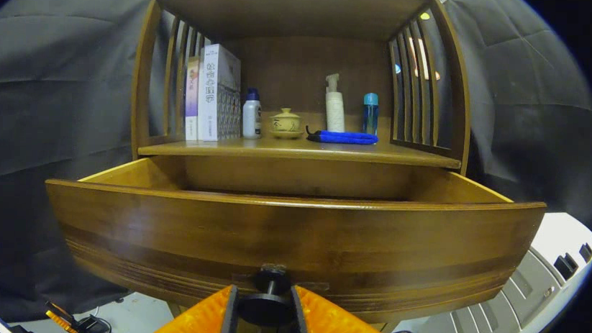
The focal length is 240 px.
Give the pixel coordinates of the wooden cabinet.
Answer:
(299, 6)

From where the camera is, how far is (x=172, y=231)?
143mm

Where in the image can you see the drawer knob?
(267, 298)

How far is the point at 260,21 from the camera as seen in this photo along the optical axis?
505 mm

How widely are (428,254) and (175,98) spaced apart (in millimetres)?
535

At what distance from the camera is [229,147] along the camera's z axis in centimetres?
32.5

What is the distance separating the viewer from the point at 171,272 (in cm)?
14.9

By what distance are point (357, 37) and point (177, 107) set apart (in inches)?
21.85

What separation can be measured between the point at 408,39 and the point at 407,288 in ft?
1.922

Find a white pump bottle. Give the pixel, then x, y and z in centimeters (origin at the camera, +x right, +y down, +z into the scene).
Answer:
(334, 103), at (9.8, -17.7, 55.8)

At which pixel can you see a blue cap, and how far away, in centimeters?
(252, 96), 52.1 centimeters

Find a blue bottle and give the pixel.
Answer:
(369, 112)

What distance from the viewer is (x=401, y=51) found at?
493mm

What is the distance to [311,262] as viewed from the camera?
144 mm

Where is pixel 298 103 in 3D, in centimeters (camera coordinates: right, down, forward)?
(1.0, -20.7, 65.0)

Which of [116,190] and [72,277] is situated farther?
[72,277]

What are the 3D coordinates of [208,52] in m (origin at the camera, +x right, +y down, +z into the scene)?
(-0.175, -0.289, 0.430)

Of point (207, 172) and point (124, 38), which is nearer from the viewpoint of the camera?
point (207, 172)

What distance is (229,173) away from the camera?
17.96 inches

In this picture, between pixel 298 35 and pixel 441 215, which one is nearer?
pixel 441 215

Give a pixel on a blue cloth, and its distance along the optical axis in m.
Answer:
(344, 136), 0.494 m

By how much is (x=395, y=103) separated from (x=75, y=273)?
1344 millimetres

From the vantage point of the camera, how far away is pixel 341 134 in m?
0.495
